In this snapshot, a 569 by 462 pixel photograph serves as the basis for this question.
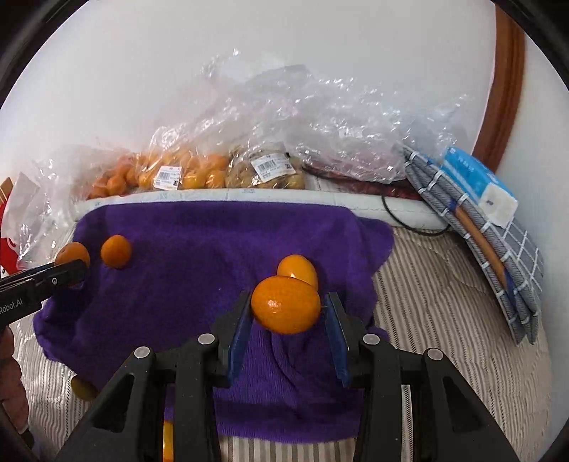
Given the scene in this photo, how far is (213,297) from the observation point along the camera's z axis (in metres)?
0.187

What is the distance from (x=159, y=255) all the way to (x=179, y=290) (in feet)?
0.185

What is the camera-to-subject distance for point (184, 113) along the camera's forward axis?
29.0 cm

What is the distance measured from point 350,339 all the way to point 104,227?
1.035 feet

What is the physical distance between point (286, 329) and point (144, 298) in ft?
0.534

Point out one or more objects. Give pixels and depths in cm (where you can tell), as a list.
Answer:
- grey folded cloth [498, 248]
- small oval kumquat [286, 305]: 10.0 cm
- blue tissue pack [479, 185]
- white box [248, 195]: 23.8 cm

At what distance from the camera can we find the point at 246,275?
203 mm

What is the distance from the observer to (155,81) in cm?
24.9

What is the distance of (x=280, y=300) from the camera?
10.1 cm

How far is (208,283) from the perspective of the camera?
0.196m

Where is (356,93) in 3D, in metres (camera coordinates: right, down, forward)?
(0.099, -0.219, 0.257)

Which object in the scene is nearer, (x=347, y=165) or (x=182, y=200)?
(x=182, y=200)

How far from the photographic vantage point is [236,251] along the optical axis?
0.723ft

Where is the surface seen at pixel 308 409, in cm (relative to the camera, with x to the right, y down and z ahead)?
(1.4, 12.0, 12.2)

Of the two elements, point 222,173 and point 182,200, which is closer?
point 182,200

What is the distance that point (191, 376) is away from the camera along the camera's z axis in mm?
54

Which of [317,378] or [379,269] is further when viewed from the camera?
[379,269]

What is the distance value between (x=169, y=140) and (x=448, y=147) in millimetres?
506
